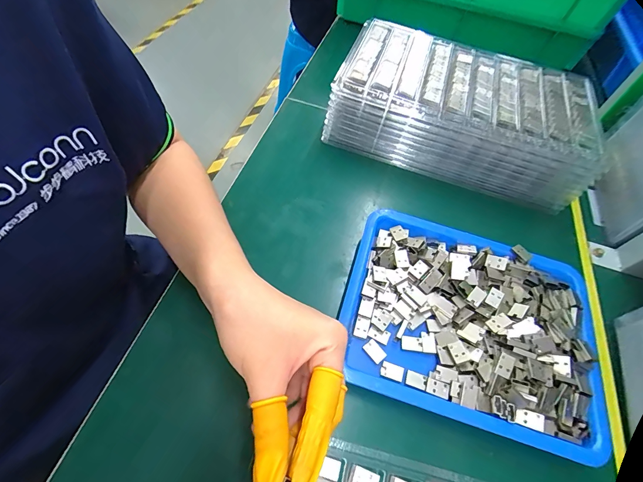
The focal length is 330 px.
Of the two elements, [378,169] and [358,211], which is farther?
[378,169]

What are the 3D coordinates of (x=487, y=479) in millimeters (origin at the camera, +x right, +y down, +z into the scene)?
(122, 175, 246)

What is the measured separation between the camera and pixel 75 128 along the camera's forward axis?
0.196m

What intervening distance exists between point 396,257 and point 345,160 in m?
0.167

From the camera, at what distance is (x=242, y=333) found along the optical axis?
189 millimetres

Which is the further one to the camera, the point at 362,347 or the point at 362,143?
the point at 362,143

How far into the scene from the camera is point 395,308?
0.988 feet

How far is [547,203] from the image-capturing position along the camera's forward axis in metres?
0.382

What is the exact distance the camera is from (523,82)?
0.407 metres

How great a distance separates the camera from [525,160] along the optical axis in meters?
0.360

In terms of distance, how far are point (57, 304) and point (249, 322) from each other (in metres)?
0.138

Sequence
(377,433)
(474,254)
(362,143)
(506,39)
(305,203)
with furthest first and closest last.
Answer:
(506,39) > (362,143) > (305,203) > (474,254) > (377,433)

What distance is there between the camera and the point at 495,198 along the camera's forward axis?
404 mm

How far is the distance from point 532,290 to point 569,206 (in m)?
0.136

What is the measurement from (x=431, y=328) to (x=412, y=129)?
21.7 cm

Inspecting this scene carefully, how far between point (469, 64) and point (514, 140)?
0.425 ft

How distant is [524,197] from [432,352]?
0.229m

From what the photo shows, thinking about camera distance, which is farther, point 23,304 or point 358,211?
point 358,211

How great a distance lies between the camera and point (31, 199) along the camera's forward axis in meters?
0.185

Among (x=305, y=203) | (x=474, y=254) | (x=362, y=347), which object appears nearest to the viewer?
(x=362, y=347)

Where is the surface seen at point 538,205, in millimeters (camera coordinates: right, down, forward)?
(251, -41, 387)

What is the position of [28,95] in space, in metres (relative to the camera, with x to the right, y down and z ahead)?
(-0.148, -0.074, 0.169)

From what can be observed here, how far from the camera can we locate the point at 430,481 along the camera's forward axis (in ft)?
0.777
